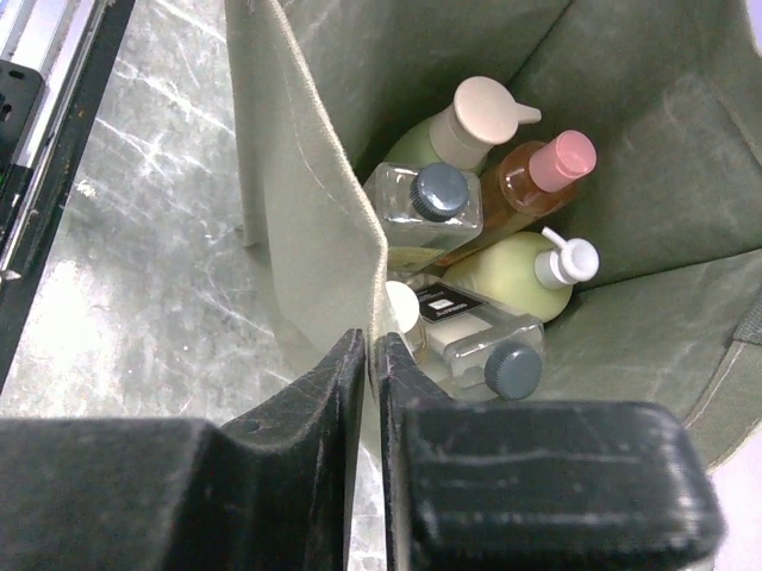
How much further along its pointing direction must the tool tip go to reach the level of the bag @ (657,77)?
18.1 centimetres

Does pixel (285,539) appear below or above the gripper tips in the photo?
Below

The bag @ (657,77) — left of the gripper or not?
No

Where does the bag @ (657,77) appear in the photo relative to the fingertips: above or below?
Above

